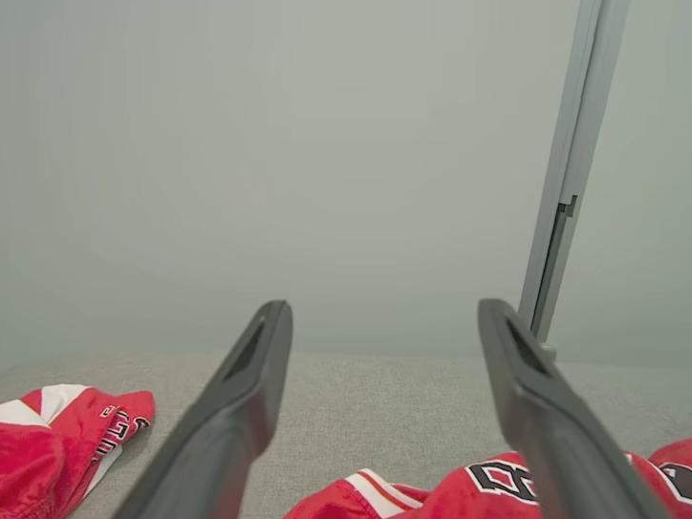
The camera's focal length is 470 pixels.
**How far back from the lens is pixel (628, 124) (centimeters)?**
66.5 cm

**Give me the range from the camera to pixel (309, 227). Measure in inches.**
28.1 in

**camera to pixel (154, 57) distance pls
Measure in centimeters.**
64.1 cm

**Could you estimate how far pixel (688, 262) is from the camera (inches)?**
28.6 in

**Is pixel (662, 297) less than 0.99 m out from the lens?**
yes

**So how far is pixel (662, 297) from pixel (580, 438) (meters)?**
0.853 m

